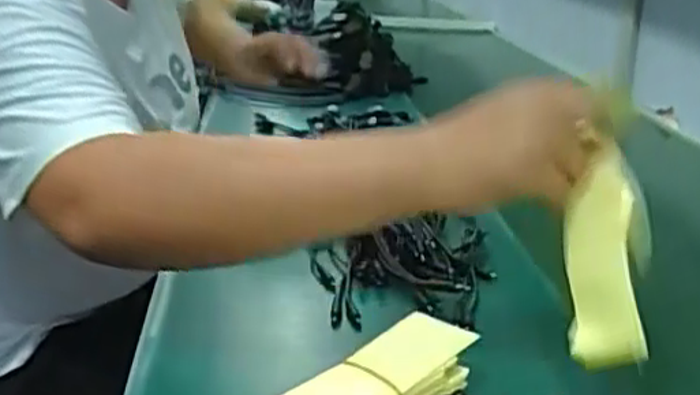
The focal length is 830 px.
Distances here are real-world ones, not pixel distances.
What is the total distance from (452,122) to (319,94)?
70.0 centimetres

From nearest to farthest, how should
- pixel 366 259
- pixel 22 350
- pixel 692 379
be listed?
pixel 692 379
pixel 366 259
pixel 22 350

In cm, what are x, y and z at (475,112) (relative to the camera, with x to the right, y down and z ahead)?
(8.4, -5.7, 55.4)

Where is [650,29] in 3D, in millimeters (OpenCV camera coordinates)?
(580, -325, 1593)

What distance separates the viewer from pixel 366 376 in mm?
517

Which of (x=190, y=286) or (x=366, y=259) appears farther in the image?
(x=366, y=259)

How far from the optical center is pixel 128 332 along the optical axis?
0.896 metres

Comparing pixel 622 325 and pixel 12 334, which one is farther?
pixel 12 334

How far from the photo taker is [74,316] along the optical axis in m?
0.910

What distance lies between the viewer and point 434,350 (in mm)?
539

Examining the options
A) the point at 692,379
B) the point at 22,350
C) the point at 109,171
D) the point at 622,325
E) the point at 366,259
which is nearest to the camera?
the point at 622,325

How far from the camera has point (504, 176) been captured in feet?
2.088

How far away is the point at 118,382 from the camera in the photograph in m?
0.941

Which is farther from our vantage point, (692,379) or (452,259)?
(452,259)

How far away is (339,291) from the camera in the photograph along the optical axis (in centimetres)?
71.4

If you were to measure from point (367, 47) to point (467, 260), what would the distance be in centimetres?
74.1

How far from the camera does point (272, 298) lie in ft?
2.016

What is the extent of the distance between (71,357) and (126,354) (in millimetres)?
77

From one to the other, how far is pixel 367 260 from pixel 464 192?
0.127 metres

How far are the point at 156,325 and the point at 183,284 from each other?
41mm

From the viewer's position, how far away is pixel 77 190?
0.613 meters

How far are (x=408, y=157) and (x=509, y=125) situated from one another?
7.6 cm

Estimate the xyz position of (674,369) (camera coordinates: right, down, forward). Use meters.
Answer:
(0.252, 0.133, 0.637)
